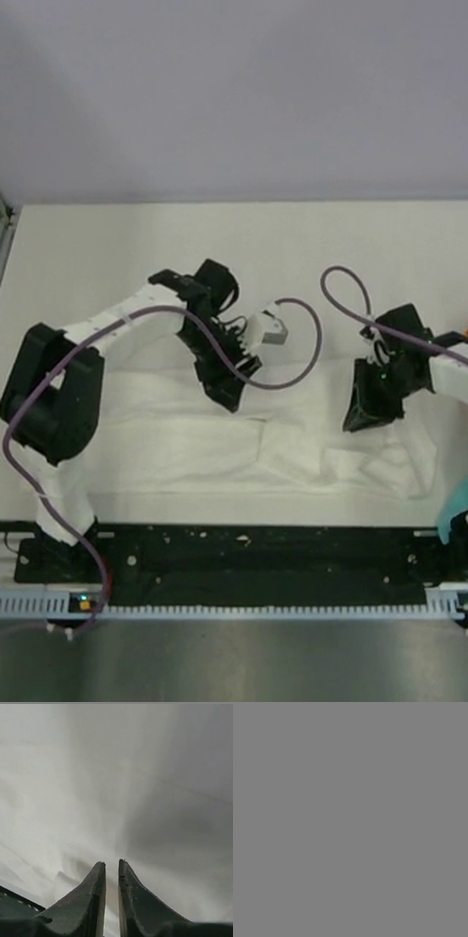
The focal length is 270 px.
[request] left or right for the white cloth @ (209, 765)
Options: left | right
[reply] right
[request] How much reach is still needed along the approach axis to get level with the white cloth @ (209, 765) (inches)?
[reply] 0.3 inches
